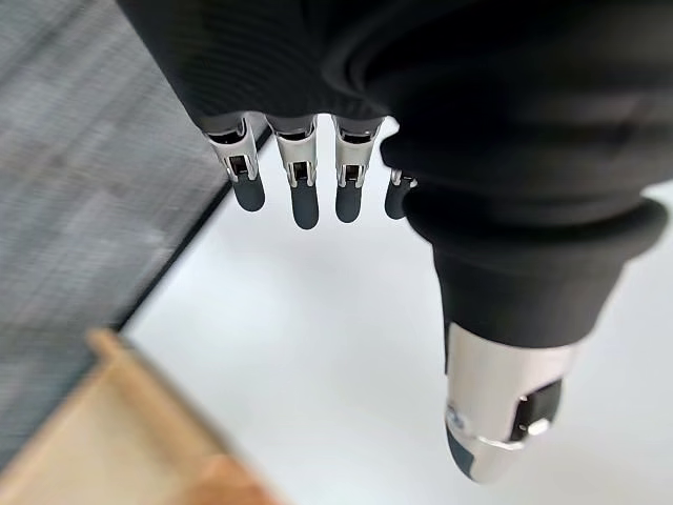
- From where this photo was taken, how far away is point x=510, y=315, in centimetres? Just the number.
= 6
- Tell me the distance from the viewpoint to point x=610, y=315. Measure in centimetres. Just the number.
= 32
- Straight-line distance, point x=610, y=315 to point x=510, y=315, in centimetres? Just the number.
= 35
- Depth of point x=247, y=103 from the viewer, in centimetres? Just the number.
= 8
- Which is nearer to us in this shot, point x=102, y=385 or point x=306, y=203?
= point x=306, y=203
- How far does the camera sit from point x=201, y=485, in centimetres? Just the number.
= 35
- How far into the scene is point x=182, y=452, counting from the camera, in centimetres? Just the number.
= 37
